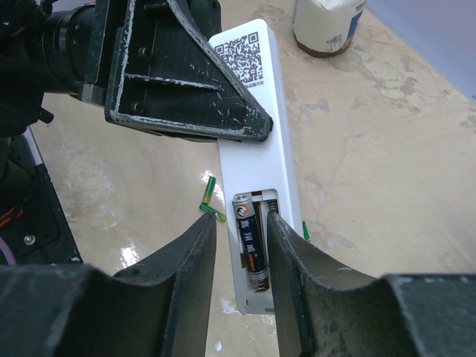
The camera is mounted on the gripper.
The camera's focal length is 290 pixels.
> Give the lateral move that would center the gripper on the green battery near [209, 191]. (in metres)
0.050 to the left
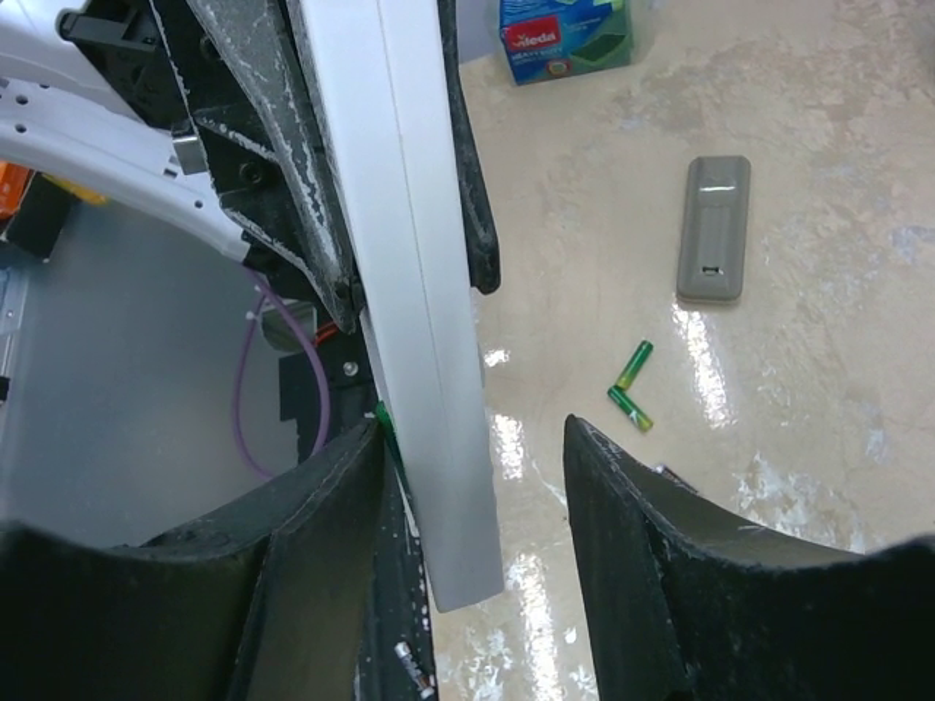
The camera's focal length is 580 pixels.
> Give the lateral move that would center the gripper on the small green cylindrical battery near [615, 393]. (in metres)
0.109 to the right
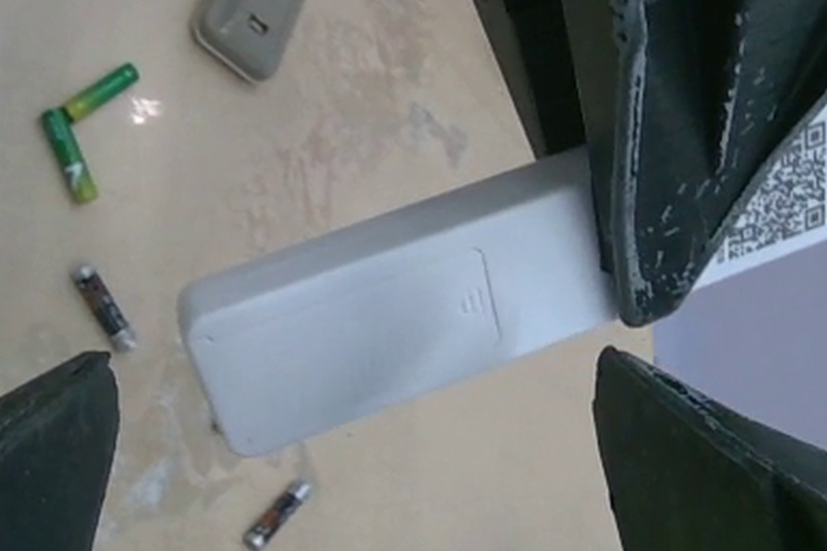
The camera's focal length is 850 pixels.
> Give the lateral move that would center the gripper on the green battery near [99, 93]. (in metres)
0.119 to the left
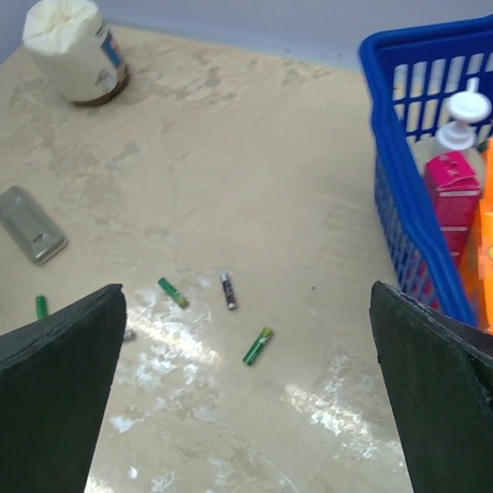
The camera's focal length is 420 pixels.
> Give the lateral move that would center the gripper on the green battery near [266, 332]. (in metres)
0.019 to the right
